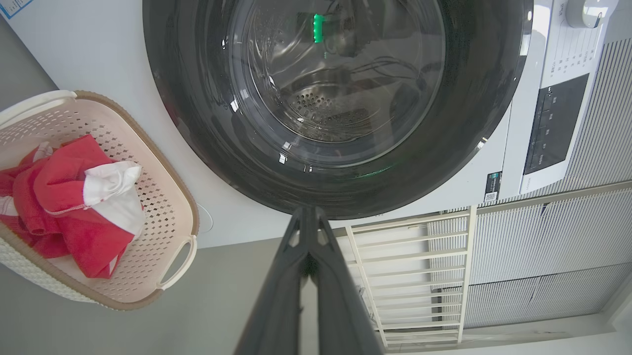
Operator: Which of point (418,167) and point (151,250) is at the front, depth-wise? Use a full sentence.
Robot: Comparing point (418,167) with point (151,250), the nearer to the camera is point (418,167).
Operator: If you measured straight from point (129,32) to point (151,250) with a ruler, what would you get (cm)? Use a full sentence.
Robot: The vector from point (129,32) to point (151,250) has a length of 38.9 cm.
Operator: Work out how far point (129,93) is from the camera's viewpoint. In cm, please. Use a full sentence.
Robot: Along the camera's viewing axis, point (129,93) is 40.2 cm out.
Operator: Which one's further back, point (340,35) or point (188,285)? Use a full sentence.
Robot: Between point (188,285) and point (340,35), the one that lies farther from the camera is point (188,285).
Operator: How far is point (210,220) from where the picture was taken (cm)? Use a full sentence.
Robot: The distance between the lens and point (210,220) is 50.4 cm.
Operator: How far away does point (129,32) sit from the point where this was shot (cm)? Use a full sentence.
Robot: The camera's distance to point (129,32) comes out to 35.6 cm.
Operator: How much is the distance from point (210,220) to point (129,93) (cm)? Use a full sentence.
Robot: As the crow flies, point (210,220) to point (129,93) is 27.4 cm.
